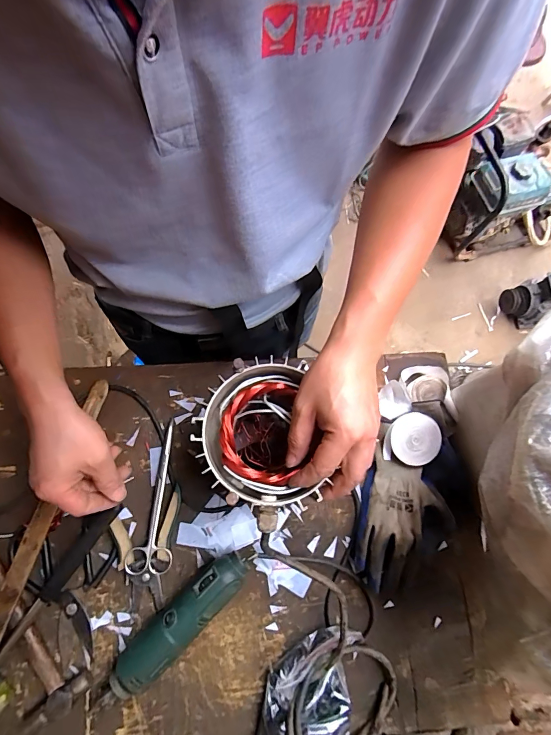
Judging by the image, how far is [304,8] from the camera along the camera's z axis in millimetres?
179

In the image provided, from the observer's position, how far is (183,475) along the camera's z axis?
1.621 ft

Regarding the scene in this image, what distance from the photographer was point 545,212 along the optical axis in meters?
1.442

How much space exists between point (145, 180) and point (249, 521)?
409 mm

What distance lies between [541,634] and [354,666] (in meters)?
0.256

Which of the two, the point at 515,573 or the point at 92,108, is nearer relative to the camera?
the point at 92,108

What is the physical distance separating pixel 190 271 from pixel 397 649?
0.499 meters

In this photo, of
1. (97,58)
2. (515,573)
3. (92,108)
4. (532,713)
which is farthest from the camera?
(532,713)

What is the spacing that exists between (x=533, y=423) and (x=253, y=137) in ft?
0.939

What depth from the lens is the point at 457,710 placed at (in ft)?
1.378

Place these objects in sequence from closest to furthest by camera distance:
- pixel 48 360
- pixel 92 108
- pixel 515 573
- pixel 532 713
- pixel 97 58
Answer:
1. pixel 97 58
2. pixel 92 108
3. pixel 515 573
4. pixel 48 360
5. pixel 532 713

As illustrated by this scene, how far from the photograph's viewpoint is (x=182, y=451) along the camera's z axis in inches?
19.74

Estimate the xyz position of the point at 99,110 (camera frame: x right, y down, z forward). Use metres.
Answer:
(-0.097, -0.142, 0.201)

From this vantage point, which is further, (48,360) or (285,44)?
(48,360)

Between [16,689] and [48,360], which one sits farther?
[16,689]

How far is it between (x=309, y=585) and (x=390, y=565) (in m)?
0.104

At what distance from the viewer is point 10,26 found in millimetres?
165

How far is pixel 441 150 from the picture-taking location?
0.301m

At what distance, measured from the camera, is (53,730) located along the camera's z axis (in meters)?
0.403

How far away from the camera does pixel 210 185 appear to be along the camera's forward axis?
0.828ft

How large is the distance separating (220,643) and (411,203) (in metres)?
0.528

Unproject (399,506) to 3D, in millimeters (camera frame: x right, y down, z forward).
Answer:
(156, 175, 459)

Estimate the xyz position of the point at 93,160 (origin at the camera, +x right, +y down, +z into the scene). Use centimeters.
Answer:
(-11.6, -13.2, 23.1)
